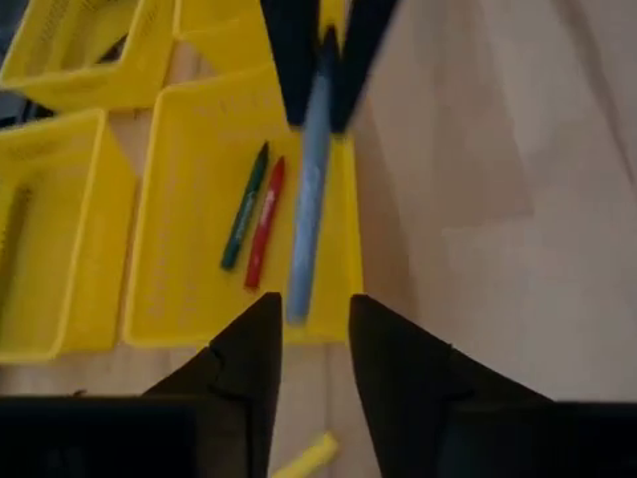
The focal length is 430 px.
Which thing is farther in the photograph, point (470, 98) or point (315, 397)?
point (470, 98)

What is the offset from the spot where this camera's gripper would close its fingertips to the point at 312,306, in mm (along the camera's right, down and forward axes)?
(-5, 17, 128)

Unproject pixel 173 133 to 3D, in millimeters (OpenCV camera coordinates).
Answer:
(-87, -63, 250)

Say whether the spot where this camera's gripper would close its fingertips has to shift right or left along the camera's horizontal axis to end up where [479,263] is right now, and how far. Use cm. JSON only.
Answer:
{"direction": "right", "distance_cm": 8.3}

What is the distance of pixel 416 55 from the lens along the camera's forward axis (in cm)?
29.1

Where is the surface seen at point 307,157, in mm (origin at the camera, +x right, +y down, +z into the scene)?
(-3, -22, 119)

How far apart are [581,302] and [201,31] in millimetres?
261

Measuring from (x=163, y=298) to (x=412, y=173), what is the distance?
0.519 ft

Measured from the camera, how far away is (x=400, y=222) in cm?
24.9

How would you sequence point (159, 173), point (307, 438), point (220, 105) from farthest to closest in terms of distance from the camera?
1. point (220, 105)
2. point (159, 173)
3. point (307, 438)

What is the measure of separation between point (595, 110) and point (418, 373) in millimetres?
247

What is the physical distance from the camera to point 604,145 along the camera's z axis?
24.2 cm

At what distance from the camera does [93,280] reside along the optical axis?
23.4 centimetres

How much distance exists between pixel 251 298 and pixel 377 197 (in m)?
0.095

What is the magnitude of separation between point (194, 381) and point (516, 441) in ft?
0.137

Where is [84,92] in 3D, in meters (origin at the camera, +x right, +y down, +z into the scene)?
(-0.169, -0.106, 0.296)

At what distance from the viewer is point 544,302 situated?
219 mm

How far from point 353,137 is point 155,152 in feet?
0.401

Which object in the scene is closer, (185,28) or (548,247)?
(548,247)

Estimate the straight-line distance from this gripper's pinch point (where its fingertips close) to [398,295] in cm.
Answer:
13.1

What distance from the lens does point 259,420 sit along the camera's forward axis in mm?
66

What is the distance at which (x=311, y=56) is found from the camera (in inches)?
4.42

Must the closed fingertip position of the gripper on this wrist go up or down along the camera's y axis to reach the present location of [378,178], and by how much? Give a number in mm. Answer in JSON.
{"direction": "up", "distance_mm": 56}

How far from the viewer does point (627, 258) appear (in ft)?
0.718

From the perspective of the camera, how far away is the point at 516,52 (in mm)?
275

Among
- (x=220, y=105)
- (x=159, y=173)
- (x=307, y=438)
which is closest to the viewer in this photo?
(x=307, y=438)

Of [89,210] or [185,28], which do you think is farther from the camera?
[185,28]
